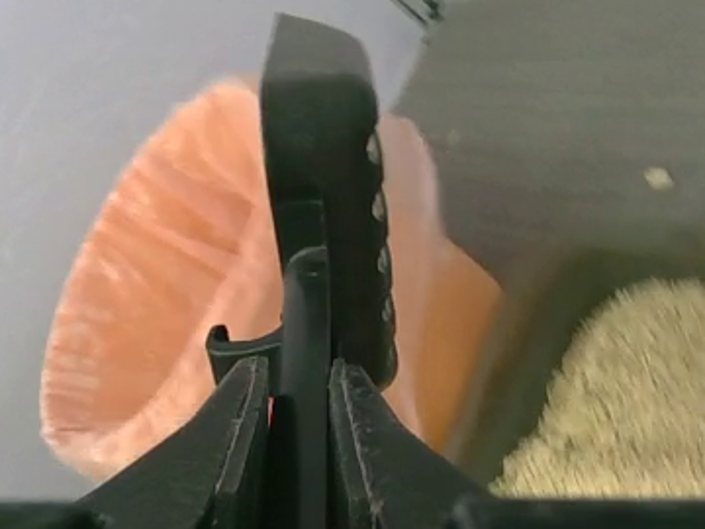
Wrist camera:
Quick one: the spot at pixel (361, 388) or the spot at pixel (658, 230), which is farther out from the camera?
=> spot at pixel (658, 230)
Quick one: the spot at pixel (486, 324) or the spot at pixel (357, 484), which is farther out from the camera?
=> spot at pixel (486, 324)
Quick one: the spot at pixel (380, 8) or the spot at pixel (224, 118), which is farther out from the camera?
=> spot at pixel (380, 8)
